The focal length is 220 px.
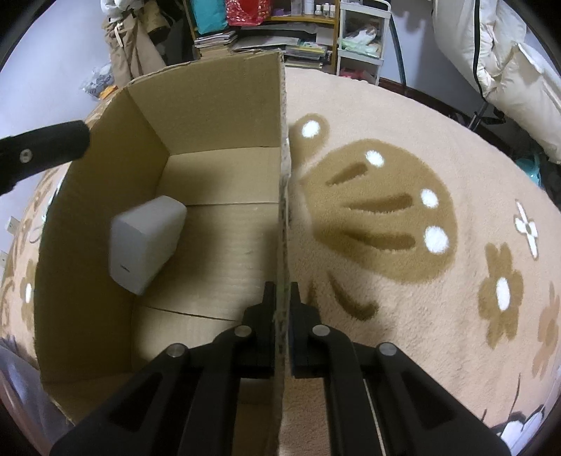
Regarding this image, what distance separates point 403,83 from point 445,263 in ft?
4.072

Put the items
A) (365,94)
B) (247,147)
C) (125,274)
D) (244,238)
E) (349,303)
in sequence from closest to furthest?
(125,274) → (349,303) → (244,238) → (247,147) → (365,94)

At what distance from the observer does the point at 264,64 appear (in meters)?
0.123

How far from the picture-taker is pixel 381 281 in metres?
0.159

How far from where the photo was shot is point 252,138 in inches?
7.94

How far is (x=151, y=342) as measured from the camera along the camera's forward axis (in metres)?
0.148

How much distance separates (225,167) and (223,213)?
5.2 centimetres

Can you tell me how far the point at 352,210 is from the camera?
185mm

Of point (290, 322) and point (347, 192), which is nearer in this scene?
point (290, 322)

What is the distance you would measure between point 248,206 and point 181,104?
0.114 metres

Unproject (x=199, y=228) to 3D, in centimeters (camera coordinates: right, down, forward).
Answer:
(-7.2, -0.5, 18.5)

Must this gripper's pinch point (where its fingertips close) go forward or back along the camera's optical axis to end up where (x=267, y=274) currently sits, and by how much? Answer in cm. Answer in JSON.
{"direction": "forward", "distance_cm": 3.8}

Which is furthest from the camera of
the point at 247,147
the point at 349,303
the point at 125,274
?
the point at 247,147

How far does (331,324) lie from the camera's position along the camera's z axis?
0.490ft

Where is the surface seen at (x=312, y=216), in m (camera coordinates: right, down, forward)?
(0.028, -0.015, 0.185)

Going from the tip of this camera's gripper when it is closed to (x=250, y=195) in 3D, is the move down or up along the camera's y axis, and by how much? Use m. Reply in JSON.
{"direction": "up", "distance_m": 0.071}

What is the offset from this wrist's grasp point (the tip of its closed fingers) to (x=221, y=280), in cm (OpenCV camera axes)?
(-4.7, 0.1, 3.8)

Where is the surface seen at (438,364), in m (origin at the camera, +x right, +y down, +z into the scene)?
(0.138, 0.114, 0.123)

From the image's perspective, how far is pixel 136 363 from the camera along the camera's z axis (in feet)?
0.457

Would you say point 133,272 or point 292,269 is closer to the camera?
point 133,272

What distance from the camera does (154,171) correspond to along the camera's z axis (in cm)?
19.5

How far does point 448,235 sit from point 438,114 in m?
0.255

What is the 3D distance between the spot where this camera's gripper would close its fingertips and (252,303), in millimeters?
41

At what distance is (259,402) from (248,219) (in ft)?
0.499

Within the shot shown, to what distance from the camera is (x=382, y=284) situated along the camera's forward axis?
15.8 centimetres

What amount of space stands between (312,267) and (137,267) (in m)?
0.128
